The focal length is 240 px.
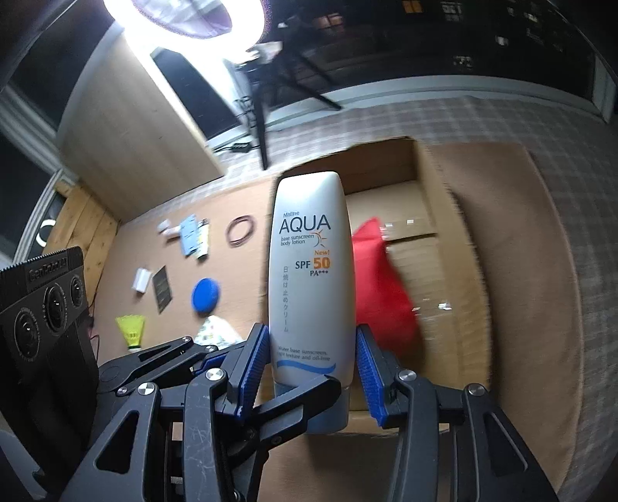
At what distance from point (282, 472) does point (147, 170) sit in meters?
0.646

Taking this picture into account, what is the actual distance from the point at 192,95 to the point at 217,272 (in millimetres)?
427

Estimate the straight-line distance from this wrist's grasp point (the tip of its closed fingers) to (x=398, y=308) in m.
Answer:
0.079

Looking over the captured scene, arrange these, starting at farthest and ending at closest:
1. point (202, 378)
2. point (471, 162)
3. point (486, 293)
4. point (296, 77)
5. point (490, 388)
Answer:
1. point (296, 77)
2. point (471, 162)
3. point (486, 293)
4. point (490, 388)
5. point (202, 378)

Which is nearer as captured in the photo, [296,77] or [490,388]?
[490,388]

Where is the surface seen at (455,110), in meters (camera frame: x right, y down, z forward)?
(0.242, -0.262, 0.276)

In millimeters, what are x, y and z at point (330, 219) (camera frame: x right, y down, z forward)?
(10, -24, 118)

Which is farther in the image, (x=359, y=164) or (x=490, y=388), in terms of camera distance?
(x=359, y=164)

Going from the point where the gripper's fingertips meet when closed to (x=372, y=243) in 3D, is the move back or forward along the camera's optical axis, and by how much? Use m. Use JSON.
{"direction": "forward", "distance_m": 0.058}

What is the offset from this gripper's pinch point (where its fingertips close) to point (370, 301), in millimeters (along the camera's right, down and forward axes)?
(45, -11, 46)

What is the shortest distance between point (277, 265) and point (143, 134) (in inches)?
19.82

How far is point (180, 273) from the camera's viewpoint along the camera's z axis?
1.235 feet

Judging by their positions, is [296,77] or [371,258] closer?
[371,258]

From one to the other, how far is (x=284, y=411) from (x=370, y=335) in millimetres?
55

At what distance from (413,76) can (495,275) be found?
40.2cm

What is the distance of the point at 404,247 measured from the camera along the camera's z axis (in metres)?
0.227

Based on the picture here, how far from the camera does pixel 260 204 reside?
0.351 m

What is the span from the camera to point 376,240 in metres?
0.188

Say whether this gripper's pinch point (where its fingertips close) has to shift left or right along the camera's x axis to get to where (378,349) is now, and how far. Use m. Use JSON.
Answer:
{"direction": "right", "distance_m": 0.029}

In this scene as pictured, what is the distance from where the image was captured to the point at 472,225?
0.206 meters

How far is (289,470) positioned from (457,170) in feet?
1.291

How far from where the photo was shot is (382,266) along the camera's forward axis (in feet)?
0.605

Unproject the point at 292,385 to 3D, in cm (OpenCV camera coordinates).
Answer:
(-0.8, 5.7, 10.8)

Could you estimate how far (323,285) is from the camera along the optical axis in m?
0.113

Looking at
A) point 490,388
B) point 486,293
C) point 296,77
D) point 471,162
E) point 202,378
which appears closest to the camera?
point 202,378

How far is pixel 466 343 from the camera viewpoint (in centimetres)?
15.1

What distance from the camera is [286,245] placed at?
4.79 inches
